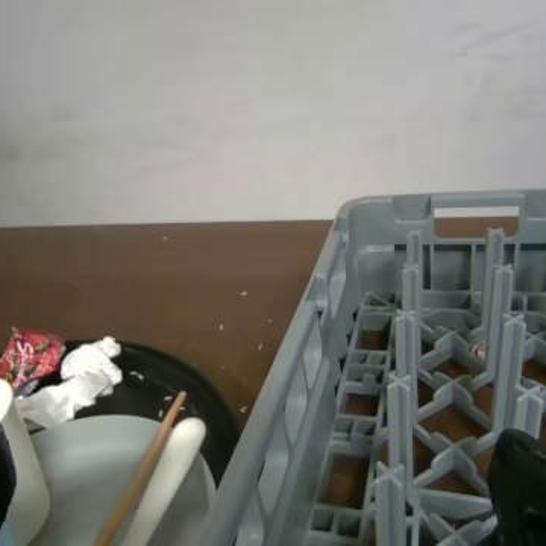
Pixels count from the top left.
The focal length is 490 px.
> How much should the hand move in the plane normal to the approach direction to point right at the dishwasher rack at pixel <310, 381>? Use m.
right by 0.035 m, then down by 0.094 m
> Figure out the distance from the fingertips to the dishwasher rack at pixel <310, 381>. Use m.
0.179 m
